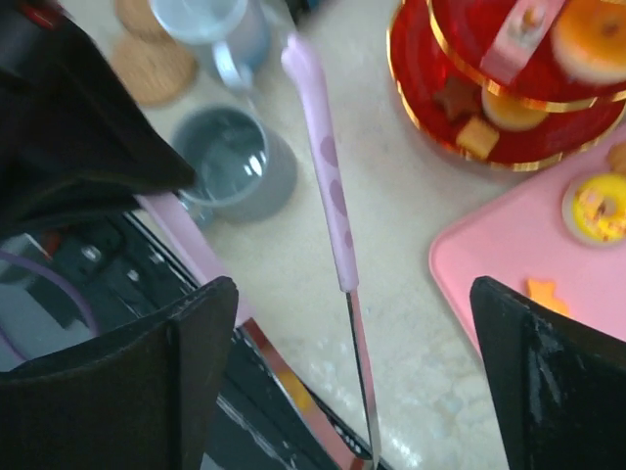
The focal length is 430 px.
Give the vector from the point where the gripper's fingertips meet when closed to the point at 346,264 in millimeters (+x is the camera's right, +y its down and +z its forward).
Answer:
(-1, -6, 23)

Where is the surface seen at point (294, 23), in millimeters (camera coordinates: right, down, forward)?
(-18, -221, 451)

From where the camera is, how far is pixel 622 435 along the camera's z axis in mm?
60

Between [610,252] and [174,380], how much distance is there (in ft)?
1.393

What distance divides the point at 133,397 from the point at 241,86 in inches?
13.81

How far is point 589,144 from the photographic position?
0.364 m

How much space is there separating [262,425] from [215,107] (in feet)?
1.011

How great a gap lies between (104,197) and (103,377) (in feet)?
0.385

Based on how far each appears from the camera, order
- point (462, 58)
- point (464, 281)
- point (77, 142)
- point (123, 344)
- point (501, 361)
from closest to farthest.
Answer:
point (123, 344) < point (501, 361) < point (77, 142) < point (462, 58) < point (464, 281)

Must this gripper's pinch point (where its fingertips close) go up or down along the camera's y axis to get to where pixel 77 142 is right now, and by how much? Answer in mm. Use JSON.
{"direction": "up", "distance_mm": 50}

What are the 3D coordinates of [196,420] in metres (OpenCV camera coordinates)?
(-0.030, 0.049, 0.114)

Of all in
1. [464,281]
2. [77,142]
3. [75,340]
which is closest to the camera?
[77,142]

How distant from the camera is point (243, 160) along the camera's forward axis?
452 millimetres

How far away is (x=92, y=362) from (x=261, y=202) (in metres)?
0.322

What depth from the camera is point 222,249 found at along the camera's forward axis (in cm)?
45.7

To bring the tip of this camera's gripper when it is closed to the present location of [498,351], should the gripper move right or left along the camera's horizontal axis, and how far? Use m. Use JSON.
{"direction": "right", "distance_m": 0.039}

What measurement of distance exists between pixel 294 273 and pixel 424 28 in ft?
0.902

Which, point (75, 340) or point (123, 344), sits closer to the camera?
point (123, 344)

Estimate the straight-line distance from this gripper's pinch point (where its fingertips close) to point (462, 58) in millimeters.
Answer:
216

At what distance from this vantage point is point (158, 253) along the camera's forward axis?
0.468m

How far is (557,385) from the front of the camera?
0.081 metres

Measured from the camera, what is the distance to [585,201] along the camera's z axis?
361mm

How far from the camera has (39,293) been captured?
0.484 meters

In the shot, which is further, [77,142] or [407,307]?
[407,307]

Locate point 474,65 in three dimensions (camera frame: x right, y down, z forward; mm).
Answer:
(113, -119, 288)

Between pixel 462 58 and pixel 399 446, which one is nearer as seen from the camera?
pixel 462 58

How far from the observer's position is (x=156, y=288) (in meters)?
0.464
